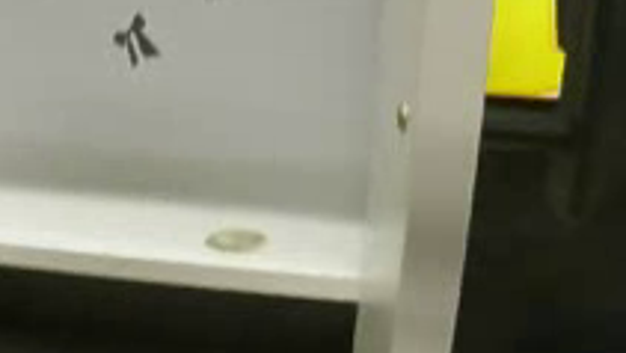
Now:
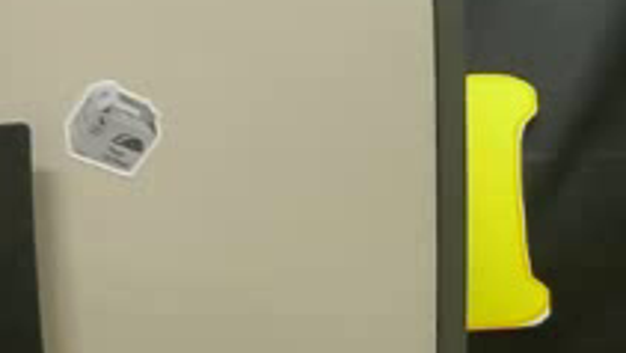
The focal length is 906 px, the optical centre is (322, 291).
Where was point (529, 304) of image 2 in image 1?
[548, 72]
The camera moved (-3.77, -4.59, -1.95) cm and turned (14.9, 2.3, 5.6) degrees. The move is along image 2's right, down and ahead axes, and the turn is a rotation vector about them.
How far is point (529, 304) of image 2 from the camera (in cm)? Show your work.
Same point in image 1: (548, 72)
Lens distortion: too large to triangulate
Depth by eye ~ 98.7 cm
